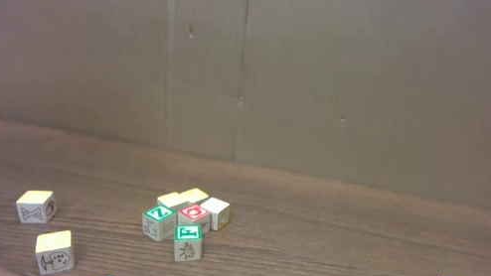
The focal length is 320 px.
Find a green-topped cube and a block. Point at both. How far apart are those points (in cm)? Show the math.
Green-topped cube: at (188, 241), depth: about 37.0 cm
Block: at (55, 248), depth: about 32.5 cm
Difference across the image: about 12.4 cm
Depth difference = 37.0 - 32.5 = 4.5 cm
Straight-line distance = sqrt(difference across the image^2 + depth difference^2) = sqrt(12.4^2 + 4.5^2) = 13.2 cm
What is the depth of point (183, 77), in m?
0.624
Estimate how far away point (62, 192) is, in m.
0.483
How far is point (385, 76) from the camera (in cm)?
56.9
